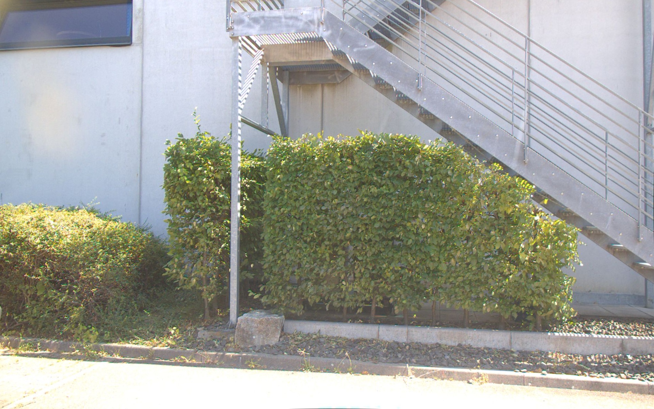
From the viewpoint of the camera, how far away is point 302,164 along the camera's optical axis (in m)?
5.64

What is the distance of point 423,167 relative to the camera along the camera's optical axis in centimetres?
538

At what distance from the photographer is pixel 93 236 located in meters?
6.29

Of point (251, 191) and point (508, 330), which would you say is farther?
point (251, 191)

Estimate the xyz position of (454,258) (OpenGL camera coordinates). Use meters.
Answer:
(1.20, -0.54, -5.40)

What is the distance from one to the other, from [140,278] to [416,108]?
13.1 ft

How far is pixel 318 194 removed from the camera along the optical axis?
566 centimetres

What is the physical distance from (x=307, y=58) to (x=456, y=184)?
259 cm

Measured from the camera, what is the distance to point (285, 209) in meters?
5.64

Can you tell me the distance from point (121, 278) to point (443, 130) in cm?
397

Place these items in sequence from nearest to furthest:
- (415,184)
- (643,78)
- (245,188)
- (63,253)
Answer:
(415,184)
(63,253)
(245,188)
(643,78)

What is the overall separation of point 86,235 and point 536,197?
502cm

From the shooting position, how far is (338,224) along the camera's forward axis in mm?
5622

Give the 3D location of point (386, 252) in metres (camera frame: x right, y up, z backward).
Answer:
(0.54, -0.48, -5.51)

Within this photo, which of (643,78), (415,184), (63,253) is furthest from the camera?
(643,78)

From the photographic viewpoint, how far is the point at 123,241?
20.8 feet

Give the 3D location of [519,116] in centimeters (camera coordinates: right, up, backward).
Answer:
(218, 94, -640)

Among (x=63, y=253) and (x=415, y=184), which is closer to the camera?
(x=415, y=184)

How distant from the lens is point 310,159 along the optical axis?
5687mm

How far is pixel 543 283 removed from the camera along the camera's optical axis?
5.26 m

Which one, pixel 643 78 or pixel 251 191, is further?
pixel 643 78

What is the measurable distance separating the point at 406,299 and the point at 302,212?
1336 millimetres

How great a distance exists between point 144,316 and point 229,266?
1.09 metres
